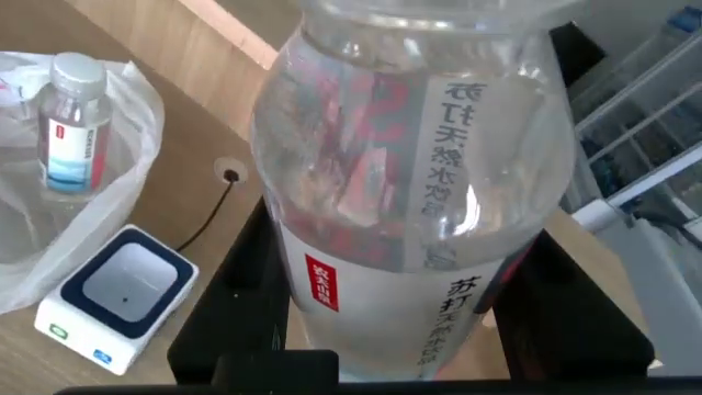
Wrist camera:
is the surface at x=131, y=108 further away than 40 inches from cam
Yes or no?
No.
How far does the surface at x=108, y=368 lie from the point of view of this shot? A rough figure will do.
14 inches.
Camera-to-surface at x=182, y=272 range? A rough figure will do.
15 inches.
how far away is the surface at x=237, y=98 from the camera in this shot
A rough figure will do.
24 inches.
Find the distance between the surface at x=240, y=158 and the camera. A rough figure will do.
24 inches.
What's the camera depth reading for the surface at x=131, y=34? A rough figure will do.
23 inches.
